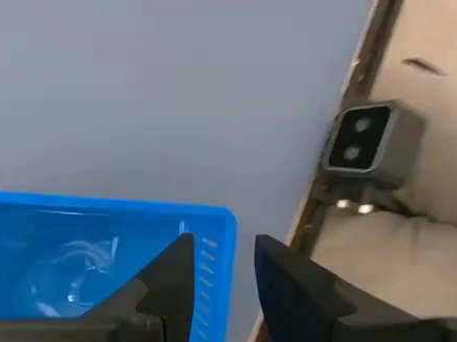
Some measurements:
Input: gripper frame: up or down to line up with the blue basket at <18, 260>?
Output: Down
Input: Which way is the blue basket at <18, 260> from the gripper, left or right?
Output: Left
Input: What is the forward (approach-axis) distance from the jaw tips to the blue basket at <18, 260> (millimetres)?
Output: 68 millimetres
